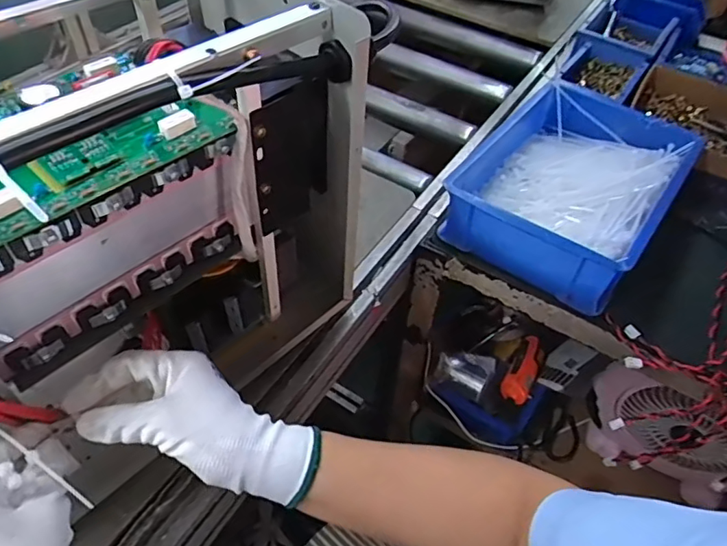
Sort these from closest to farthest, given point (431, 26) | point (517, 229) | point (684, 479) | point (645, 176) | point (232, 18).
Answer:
point (232, 18), point (517, 229), point (645, 176), point (684, 479), point (431, 26)

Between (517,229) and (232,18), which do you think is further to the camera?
(517,229)

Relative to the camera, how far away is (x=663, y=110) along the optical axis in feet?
2.732

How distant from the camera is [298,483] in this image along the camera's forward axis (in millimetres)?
353

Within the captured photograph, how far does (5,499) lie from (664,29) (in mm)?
1060

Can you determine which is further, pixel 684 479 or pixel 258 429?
pixel 684 479

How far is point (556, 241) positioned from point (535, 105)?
0.270 metres

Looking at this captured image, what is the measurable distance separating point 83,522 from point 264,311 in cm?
23.0

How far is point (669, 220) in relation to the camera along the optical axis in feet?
2.328

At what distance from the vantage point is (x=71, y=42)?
852 millimetres

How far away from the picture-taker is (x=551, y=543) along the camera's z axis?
1.090ft

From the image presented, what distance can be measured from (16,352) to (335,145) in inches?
10.81

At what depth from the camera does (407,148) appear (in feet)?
3.875

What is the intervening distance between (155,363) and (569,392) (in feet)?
2.195

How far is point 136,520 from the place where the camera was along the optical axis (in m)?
0.437

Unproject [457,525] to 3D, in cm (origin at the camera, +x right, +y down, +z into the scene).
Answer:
(6.4, 17.2, 36.4)

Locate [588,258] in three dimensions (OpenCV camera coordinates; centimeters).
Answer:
(21.9, -1.4, 52.2)

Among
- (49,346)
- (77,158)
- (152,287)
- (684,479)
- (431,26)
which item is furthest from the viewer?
(431,26)

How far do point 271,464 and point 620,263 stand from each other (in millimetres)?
377

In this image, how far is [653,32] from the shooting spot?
36.18 inches

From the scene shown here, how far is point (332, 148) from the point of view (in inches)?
17.81

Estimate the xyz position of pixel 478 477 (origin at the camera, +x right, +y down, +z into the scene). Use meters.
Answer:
(0.080, 0.142, 0.372)
